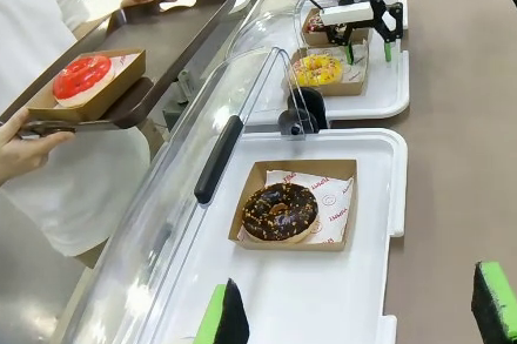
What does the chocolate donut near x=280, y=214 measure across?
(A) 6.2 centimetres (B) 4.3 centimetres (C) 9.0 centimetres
(C)
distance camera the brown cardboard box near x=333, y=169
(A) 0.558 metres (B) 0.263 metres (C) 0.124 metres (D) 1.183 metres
(A)
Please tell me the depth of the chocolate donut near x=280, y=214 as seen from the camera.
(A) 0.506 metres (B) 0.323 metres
(A)
